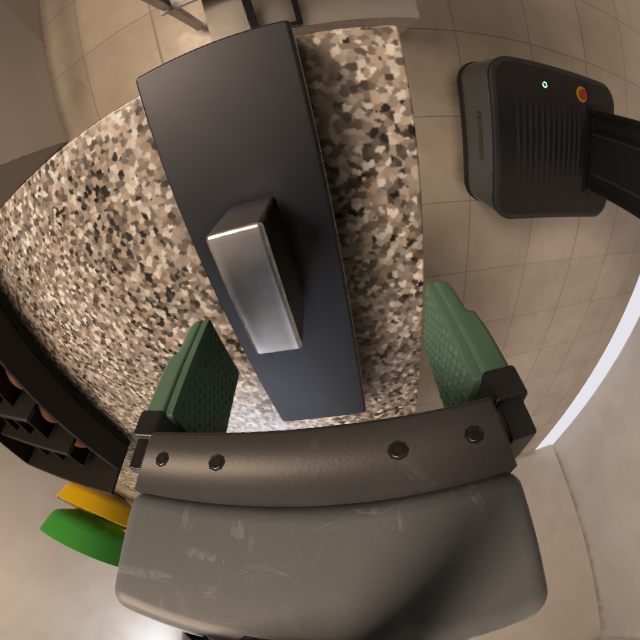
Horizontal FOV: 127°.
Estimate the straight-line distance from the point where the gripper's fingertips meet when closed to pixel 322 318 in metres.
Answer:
0.030

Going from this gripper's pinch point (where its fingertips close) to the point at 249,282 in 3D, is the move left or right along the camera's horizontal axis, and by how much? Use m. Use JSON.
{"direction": "left", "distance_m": 0.027}

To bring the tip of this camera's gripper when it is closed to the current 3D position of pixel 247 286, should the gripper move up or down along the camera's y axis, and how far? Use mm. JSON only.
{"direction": "up", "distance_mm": 19}

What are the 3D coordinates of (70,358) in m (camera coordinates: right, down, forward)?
(-0.268, 0.041, 0.229)

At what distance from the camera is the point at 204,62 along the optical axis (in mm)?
76

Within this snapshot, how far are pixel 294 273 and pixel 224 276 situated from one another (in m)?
0.040

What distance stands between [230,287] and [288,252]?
35mm

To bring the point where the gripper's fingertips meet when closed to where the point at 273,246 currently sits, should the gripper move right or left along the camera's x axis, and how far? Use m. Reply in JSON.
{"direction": "left", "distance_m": 0.017}

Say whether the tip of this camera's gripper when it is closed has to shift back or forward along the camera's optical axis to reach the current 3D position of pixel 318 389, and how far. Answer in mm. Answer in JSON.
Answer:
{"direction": "forward", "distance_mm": 69}

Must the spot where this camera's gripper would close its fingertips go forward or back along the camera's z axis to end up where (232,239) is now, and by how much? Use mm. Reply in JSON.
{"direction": "back", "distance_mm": 37}

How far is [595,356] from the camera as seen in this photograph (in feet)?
4.720

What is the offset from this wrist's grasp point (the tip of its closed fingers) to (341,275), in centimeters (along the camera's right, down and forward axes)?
(1.0, -2.8, 1.1)

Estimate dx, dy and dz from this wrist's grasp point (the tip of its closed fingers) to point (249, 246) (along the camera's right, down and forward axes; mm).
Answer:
(-25, -31, -35)

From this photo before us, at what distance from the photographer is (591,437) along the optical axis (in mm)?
1749

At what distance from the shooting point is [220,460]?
2.45 inches

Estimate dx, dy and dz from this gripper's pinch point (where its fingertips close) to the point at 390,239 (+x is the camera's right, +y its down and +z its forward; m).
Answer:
(0.040, -0.052, 0.028)

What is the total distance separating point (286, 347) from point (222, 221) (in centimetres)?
6.0

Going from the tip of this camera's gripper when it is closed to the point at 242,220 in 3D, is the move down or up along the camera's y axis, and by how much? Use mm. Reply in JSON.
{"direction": "up", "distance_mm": 42}

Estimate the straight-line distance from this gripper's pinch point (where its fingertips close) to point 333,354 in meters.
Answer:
0.050

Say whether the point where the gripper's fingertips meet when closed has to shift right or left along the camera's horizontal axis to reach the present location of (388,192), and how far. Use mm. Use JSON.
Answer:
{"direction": "right", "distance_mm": 36}
